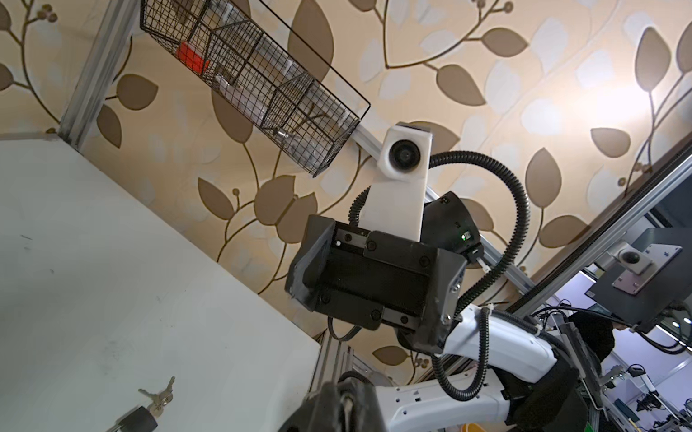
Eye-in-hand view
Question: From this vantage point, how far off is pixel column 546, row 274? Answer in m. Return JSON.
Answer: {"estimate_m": 0.678}

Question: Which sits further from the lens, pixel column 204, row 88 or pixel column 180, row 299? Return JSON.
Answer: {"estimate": "pixel column 204, row 88"}

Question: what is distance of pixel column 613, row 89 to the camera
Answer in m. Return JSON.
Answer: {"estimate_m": 0.581}

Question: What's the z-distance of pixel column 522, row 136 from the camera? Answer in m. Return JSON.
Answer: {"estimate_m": 0.616}

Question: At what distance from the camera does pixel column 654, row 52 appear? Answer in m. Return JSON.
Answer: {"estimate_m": 0.562}

